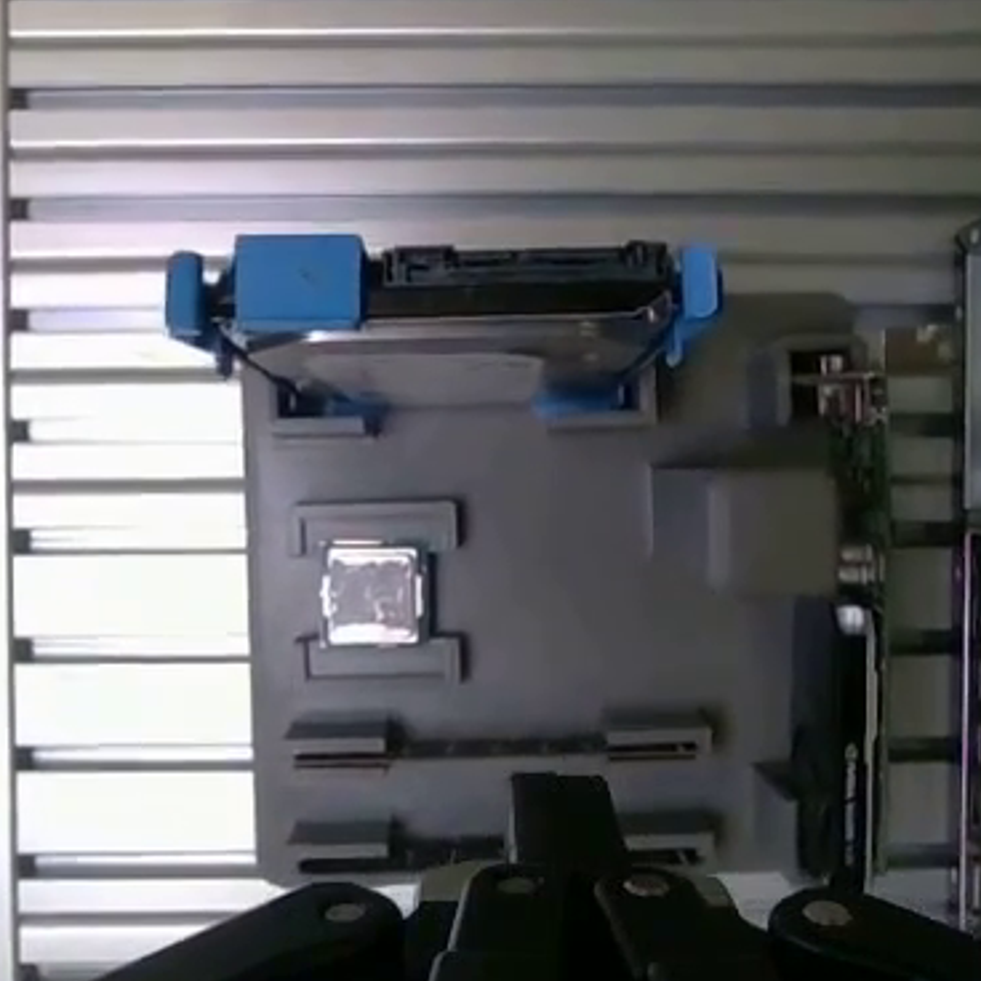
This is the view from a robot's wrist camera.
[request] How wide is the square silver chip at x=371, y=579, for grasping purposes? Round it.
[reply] Approx. 4 cm.
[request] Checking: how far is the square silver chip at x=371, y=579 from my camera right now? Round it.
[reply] Approx. 36 cm.
